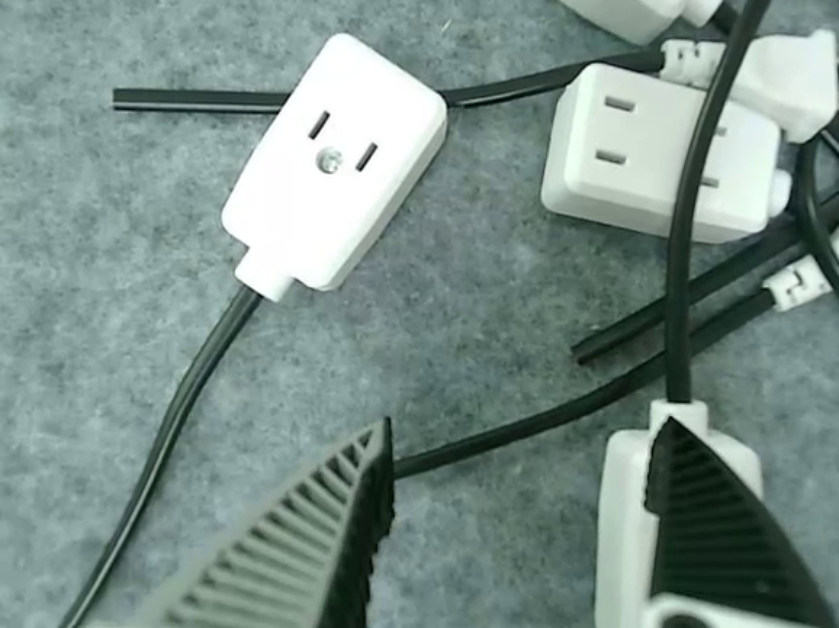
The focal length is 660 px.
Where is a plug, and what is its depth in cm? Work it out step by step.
Pixel: (356, 134)
Endpoints: (254, 288), (400, 69)
Apparent size = sqrt((400 - 254)^2 + (288 - 69)^2) = 263 px
Real size ≈ 4.7 cm
Distance = focal length * real size / apparent size = 660 * 4.7 / 263 = 11.8 cm
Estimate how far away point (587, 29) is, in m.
0.13
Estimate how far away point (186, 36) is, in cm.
12.7
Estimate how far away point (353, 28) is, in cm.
12.8
